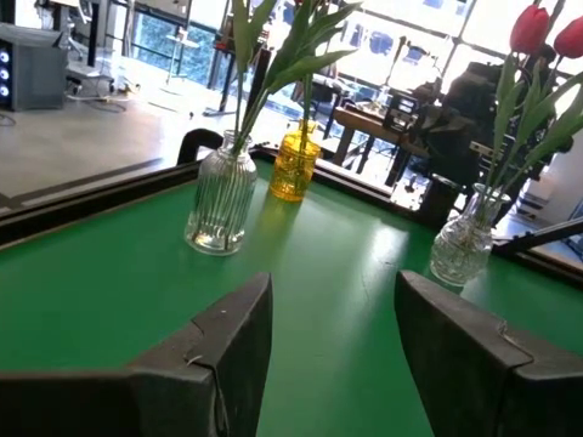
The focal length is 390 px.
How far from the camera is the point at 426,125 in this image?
54.5cm

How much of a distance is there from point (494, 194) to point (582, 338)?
0.738 feet

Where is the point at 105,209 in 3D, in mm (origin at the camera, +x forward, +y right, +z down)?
(439, -207, -10)

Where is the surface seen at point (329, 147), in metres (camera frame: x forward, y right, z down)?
(2.684, 0.261, -0.483)

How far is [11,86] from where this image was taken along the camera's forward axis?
280.2 centimetres

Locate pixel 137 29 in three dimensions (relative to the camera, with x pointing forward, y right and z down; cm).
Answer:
(486.8, -189.3, -232.7)

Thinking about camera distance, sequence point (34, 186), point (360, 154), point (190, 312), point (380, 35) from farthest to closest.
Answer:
point (380, 35)
point (360, 154)
point (34, 186)
point (190, 312)

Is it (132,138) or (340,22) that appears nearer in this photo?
(340,22)

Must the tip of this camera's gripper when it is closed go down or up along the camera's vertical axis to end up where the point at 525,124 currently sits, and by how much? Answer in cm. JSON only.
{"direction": "up", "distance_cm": 12.4}

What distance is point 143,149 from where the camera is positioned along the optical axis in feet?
9.815

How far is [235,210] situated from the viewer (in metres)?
0.414

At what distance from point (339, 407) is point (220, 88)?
200.06 inches

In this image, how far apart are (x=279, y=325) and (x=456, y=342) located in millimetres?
292

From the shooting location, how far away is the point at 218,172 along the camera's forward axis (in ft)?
1.301

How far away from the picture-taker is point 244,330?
0.237ft

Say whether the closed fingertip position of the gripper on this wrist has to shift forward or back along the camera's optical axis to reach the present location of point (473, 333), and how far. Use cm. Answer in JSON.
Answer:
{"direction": "back", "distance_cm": 4.1}

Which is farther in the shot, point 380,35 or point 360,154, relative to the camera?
point 380,35

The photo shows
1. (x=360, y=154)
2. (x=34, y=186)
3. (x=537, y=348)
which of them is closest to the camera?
(x=537, y=348)

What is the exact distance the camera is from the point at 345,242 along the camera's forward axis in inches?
21.90

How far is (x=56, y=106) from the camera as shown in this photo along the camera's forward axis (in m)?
3.218

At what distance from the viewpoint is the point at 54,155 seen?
2439mm

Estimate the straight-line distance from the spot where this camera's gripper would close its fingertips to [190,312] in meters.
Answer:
0.251

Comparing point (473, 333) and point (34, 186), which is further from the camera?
point (34, 186)

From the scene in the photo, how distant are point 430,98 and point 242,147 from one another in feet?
1.066

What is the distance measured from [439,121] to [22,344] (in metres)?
0.517

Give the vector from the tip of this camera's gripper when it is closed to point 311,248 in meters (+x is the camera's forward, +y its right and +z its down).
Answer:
(0.396, 0.014, 0.018)

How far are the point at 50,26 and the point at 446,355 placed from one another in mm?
4192
